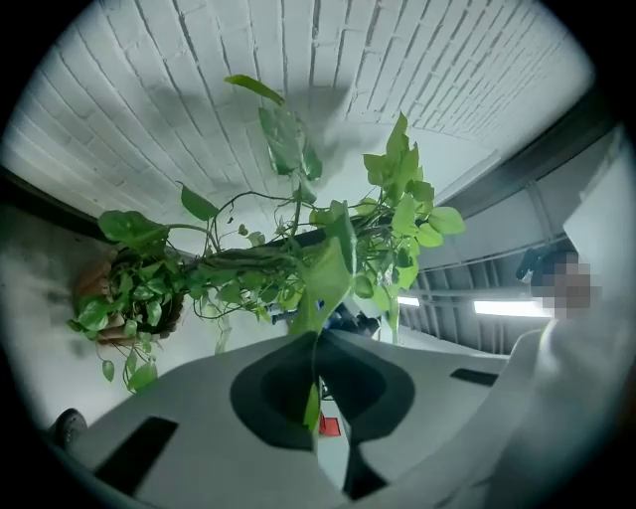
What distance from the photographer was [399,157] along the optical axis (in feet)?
1.142

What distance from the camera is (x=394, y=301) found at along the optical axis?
1.518 ft

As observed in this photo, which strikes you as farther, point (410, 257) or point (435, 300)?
point (435, 300)

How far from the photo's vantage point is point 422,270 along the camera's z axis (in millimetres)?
2604

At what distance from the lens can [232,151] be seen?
1.384 ft

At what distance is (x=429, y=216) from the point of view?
0.568 m

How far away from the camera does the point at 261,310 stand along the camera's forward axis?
1.817 feet

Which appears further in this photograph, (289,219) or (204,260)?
(289,219)

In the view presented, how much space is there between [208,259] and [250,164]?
39.3 cm

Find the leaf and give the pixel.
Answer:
(320, 289)

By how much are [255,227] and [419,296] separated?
12.646 ft

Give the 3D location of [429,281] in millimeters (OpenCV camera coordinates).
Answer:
(2500, 633, 2834)

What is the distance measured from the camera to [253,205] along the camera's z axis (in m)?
0.781

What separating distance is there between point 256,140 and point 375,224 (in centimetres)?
52.8

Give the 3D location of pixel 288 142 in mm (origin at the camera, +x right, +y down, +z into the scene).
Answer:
(-34, -134, 156)

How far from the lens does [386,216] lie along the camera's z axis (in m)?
0.557

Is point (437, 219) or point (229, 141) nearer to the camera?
point (229, 141)

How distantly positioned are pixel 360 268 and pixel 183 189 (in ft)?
2.145
